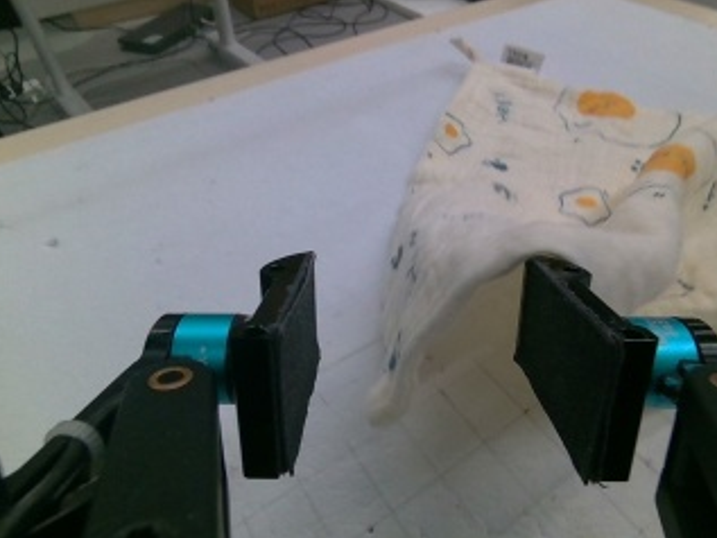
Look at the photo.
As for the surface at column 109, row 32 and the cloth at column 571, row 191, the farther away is the surface at column 109, row 32.
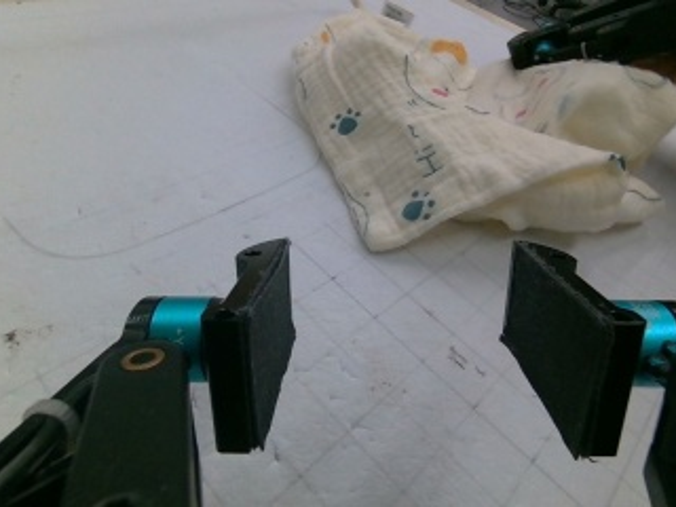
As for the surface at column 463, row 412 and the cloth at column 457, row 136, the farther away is the cloth at column 457, row 136.
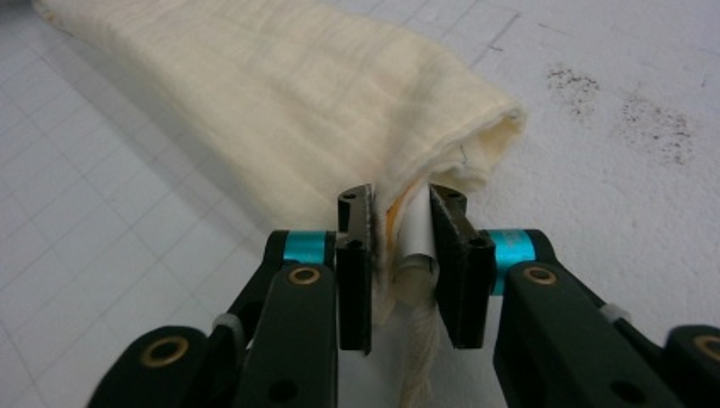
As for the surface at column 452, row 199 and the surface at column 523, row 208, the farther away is the surface at column 523, row 208.
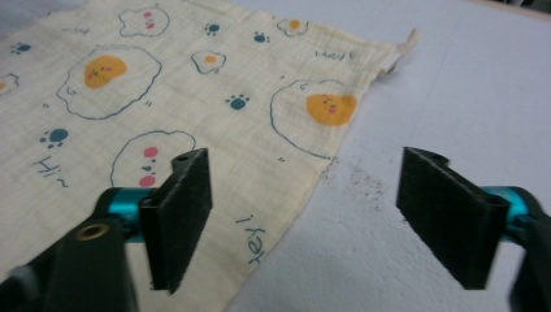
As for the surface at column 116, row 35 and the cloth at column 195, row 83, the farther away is the surface at column 116, row 35.
